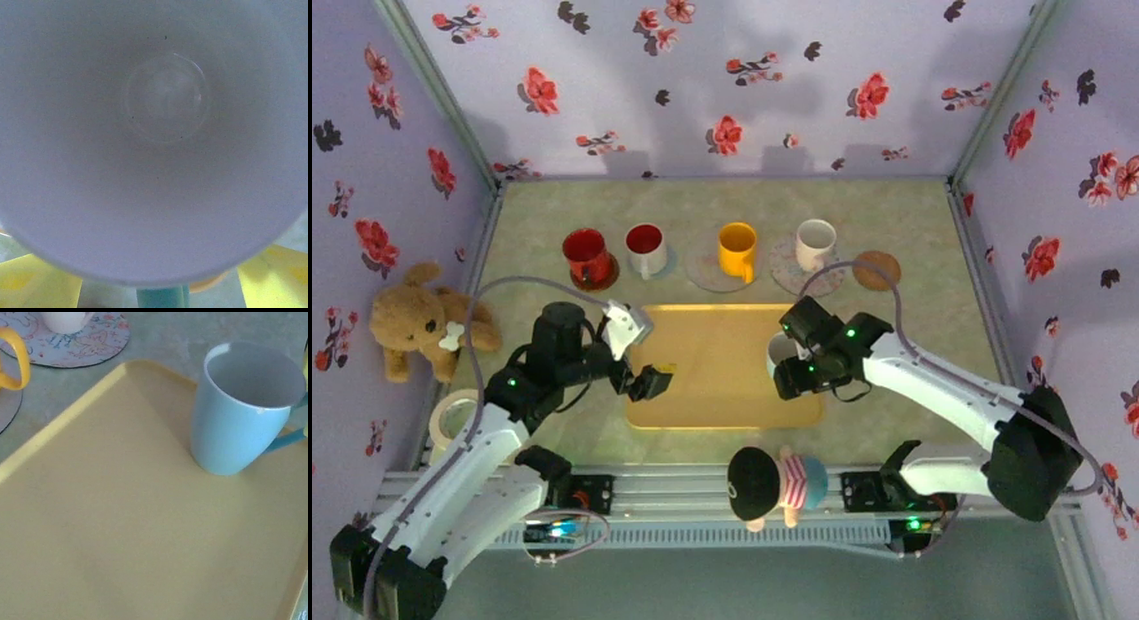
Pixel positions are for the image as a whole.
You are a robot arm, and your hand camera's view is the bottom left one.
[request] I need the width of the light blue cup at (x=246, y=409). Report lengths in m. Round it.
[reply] 0.07m or so.
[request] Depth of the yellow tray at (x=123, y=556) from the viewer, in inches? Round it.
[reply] Depth: 11in.
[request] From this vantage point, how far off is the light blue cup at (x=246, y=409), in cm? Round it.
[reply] Roughly 26cm from the viewpoint.
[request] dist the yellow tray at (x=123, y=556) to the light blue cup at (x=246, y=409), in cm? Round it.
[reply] The distance is about 15cm.
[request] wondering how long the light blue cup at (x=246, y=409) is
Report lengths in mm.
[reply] Probably 117mm.
